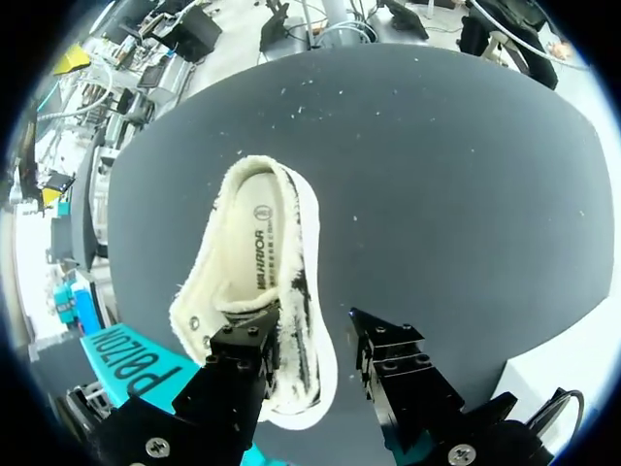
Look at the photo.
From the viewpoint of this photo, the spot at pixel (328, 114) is 0.169 meters away.
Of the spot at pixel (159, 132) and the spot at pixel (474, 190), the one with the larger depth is the spot at pixel (159, 132).
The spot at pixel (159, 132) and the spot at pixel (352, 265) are 0.370 meters apart.
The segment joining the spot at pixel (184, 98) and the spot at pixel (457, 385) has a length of 2.121 meters.
